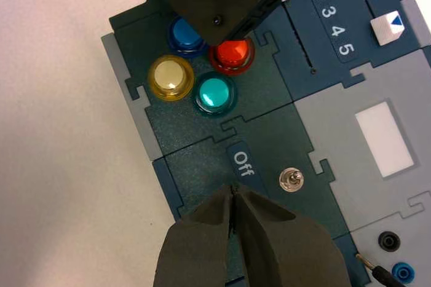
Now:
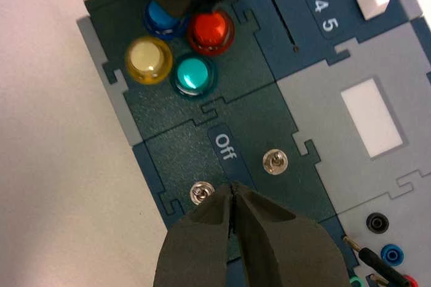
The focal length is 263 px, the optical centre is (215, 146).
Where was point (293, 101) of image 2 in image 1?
[310, 121]
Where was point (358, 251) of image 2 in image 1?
[371, 269]
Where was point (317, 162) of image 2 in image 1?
[332, 181]
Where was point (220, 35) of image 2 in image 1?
[241, 56]
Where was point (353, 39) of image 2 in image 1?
[368, 63]
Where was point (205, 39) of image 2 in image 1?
[226, 60]
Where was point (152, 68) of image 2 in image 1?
[173, 86]
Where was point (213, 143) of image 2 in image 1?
[232, 160]
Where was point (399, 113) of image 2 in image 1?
[411, 135]
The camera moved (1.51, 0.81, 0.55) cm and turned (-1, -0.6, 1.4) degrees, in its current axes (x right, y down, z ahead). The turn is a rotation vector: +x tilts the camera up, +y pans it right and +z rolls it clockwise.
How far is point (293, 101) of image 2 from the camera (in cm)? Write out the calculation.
In image 1: (310, 121)
Lens distortion: small
Without the rotation = (310, 121) rotated by (1, 0.6, -1.4) degrees = (313, 114)
Shift in x = 313 - 293 = 20 px
Pixels from centre = 313 - 215 = 98 px
Depth = (focal length · move right - pixels from centre · move ahead) / shift = (263 · 1.51 - 98 · 0.55) / 20 = (397.13 - 53.9) / 20 = 343.23 / 20 = 17.2 cm
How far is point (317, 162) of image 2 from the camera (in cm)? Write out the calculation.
In image 1: (332, 181)
Lens distortion: small
Without the rotation = (332, 181) rotated by (1, 0.6, -1.4) degrees = (336, 174)
Shift in x = 336 - 317 = 19 px
Pixels from centre = 336 - 215 = 121 px
Depth = (focal length · move right - pixels from centre · move ahead) / shift = (263 · 1.51 - 121 · 0.55) / 19 = (397.13 - 66.55) / 19 = 330.58 / 19 = 17.4 cm
